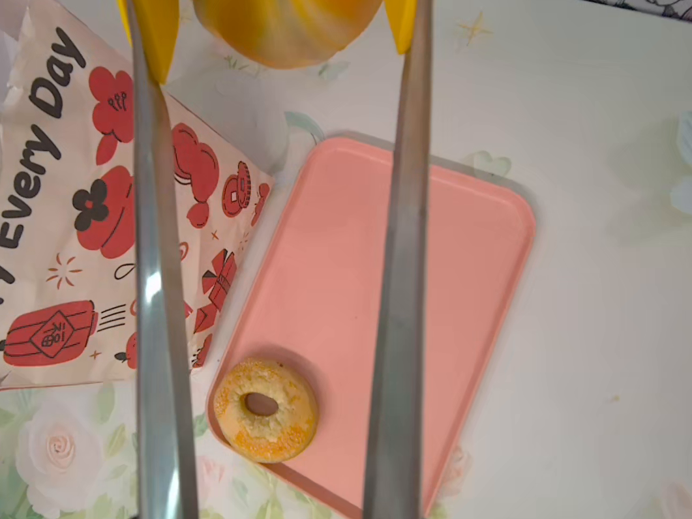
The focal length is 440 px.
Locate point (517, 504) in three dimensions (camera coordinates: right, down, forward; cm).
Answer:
(13.7, 19.0, 38.2)

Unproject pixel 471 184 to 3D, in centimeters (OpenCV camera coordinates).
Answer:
(10.9, -6.2, 43.1)

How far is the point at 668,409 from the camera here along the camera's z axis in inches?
15.38

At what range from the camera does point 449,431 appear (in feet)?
1.291

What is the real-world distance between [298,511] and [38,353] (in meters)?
0.266

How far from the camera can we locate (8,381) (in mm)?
222

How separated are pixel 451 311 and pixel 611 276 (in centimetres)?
13.2

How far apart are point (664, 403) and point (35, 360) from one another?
18.28 inches

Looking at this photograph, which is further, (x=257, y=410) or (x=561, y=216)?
(x=561, y=216)

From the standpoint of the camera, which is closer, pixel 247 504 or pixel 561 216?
pixel 247 504

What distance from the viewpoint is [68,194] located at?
0.218m

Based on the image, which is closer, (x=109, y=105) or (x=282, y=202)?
(x=109, y=105)

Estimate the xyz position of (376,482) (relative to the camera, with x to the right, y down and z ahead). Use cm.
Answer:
(0.4, 3.5, 7.5)

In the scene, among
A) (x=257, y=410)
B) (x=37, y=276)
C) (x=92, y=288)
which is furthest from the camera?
(x=257, y=410)

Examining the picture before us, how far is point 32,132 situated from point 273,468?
0.326 m

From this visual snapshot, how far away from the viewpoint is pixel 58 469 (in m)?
0.413

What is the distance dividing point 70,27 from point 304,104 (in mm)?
283

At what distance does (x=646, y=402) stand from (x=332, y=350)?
25.4 centimetres

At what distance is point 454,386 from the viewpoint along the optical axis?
0.400m

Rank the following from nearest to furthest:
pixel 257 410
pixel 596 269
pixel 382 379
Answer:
pixel 382 379 → pixel 257 410 → pixel 596 269

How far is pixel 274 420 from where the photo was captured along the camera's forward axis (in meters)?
0.371

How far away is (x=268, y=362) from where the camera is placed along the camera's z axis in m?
0.385

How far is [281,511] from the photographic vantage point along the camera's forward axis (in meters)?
0.391
